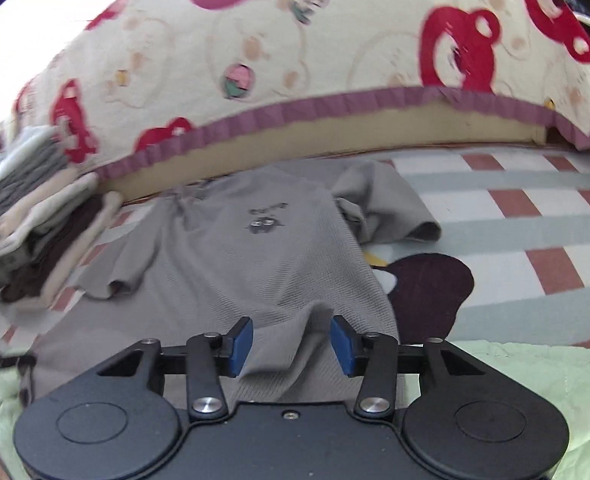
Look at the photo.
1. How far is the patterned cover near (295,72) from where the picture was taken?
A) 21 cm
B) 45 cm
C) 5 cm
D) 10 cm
B
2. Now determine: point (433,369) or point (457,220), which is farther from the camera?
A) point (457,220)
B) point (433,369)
A
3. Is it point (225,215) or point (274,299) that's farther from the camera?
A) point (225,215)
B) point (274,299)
A
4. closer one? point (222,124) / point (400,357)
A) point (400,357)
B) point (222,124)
A
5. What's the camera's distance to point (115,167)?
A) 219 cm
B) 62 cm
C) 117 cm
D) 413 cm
B
